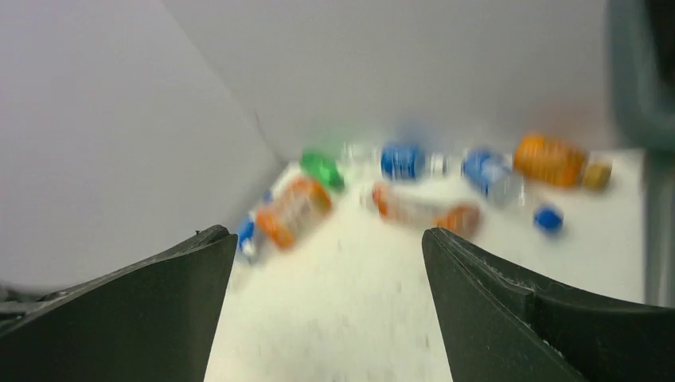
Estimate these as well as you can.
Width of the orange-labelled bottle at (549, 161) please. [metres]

about 0.060 m

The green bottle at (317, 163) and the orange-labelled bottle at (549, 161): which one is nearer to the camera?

the orange-labelled bottle

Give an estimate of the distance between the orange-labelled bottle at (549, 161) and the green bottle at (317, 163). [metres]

about 0.457 m

